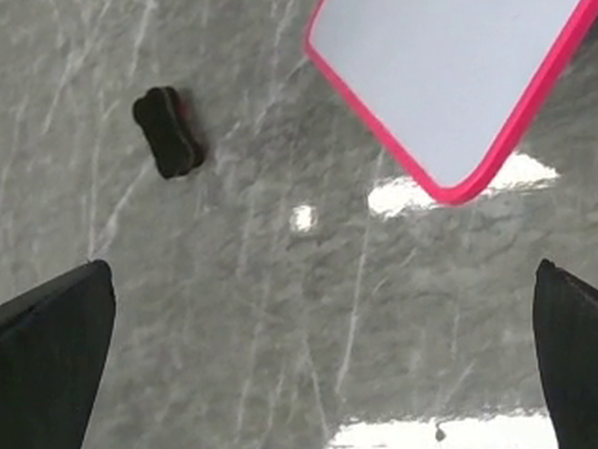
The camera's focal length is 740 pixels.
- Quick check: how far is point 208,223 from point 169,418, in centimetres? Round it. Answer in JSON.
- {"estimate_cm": 17}
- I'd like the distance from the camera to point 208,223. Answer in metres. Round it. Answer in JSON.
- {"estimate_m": 0.59}
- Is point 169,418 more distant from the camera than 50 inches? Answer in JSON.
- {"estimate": false}
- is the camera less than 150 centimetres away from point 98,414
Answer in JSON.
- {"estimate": true}
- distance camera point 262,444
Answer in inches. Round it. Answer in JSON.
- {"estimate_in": 22}
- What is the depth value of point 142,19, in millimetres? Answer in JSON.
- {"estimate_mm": 635}
